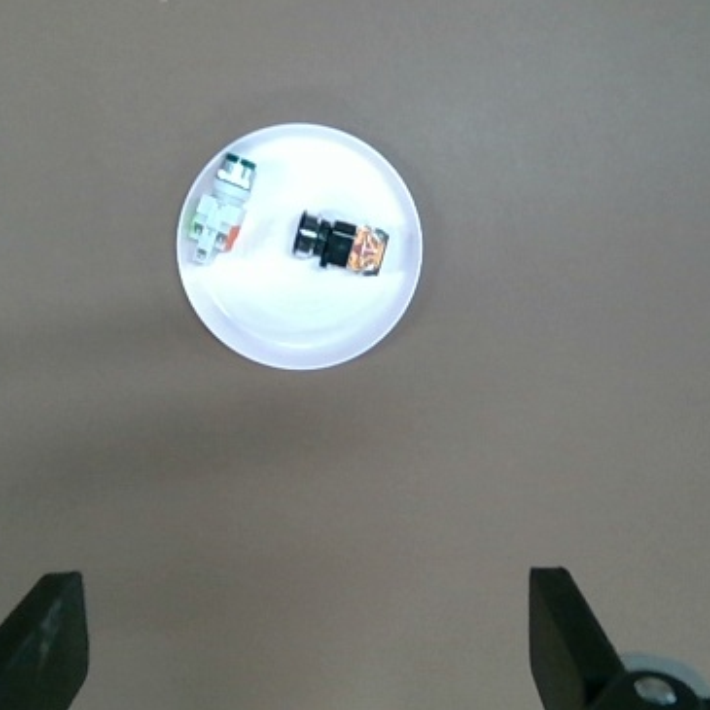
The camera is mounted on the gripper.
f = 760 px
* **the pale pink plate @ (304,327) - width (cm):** 18.5
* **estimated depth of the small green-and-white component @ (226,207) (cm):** 54.5
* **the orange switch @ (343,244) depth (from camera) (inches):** 22.5
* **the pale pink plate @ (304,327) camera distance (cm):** 59.0
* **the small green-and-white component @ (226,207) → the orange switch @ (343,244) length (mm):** 91
